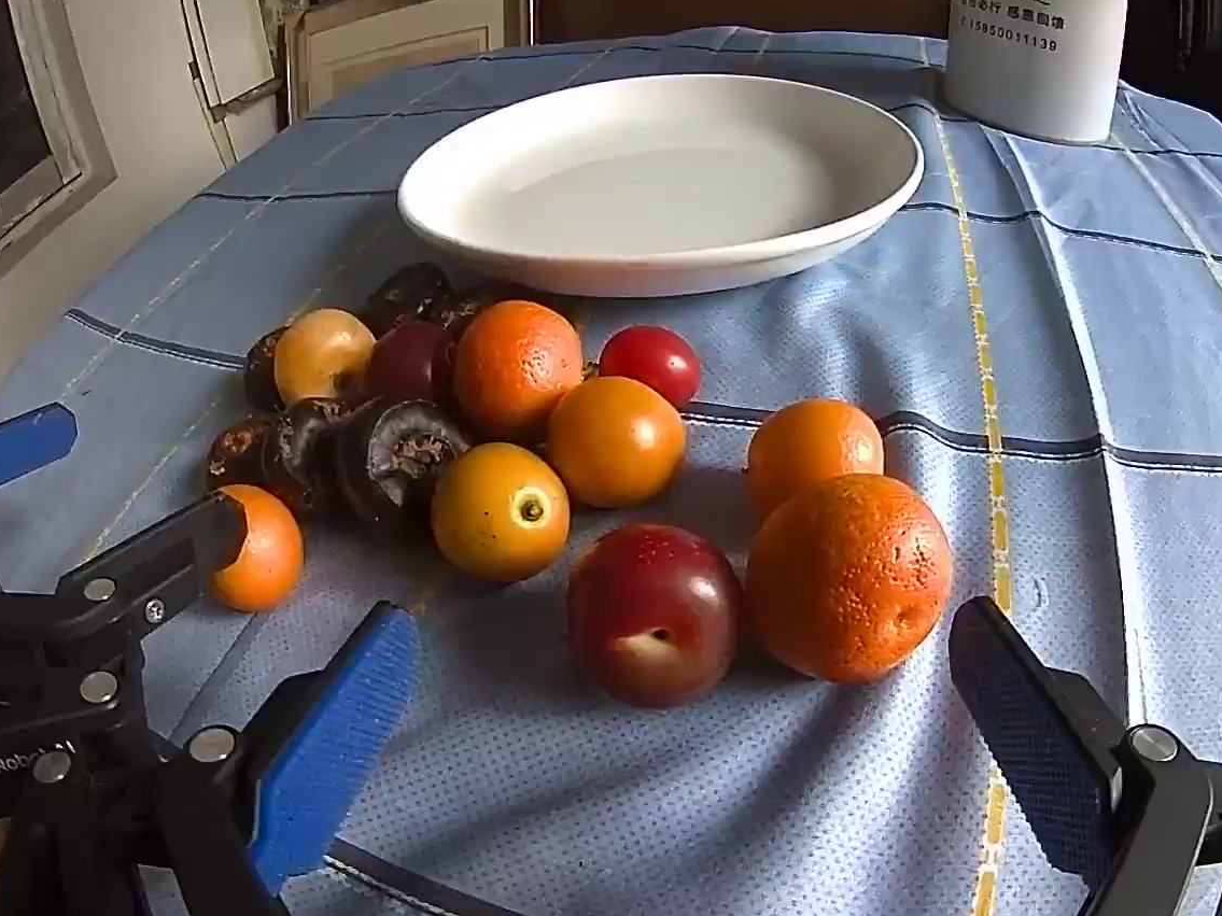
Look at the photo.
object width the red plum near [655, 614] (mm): 36
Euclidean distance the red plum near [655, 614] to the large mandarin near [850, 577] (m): 0.039
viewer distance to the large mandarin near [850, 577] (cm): 12.5
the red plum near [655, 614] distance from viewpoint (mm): 129
